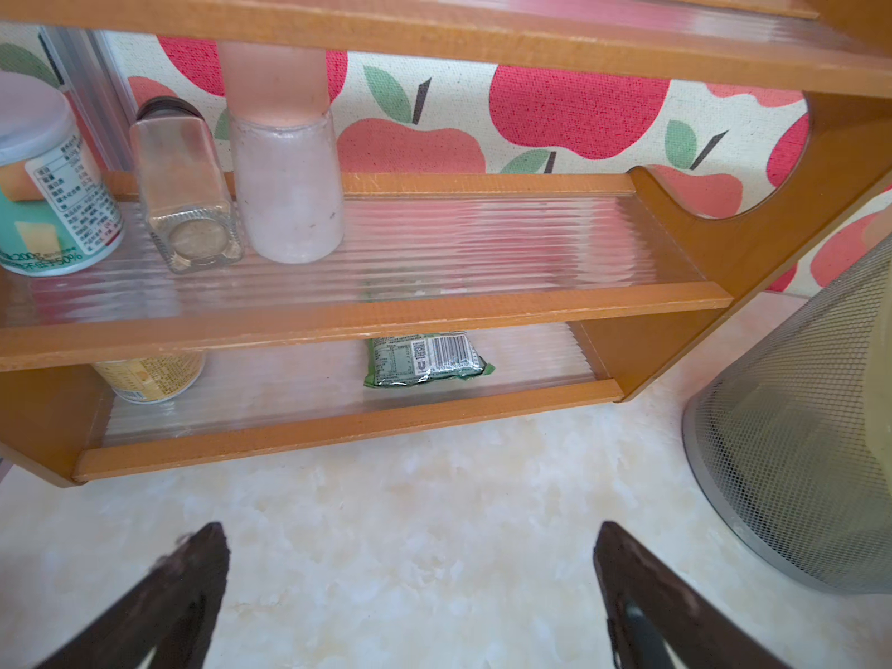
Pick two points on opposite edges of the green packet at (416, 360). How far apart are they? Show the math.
Real size ≈ 10.2 cm
Opposite edges: (368, 364), (478, 355)
Apparent size = √((478 - 368)² + (364 - 355)²) = 110 px
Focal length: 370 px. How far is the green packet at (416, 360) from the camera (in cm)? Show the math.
Depth = focal length · real size / apparent size = 370 · 10.2 / 110 = 34.3 cm
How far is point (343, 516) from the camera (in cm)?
29.6
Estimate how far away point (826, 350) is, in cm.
26.7
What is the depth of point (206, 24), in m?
0.10
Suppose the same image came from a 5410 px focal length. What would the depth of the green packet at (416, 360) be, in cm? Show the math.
Depth = focal length · real size / apparent size = 5410 · 10.2 / 110 = 501.7 cm
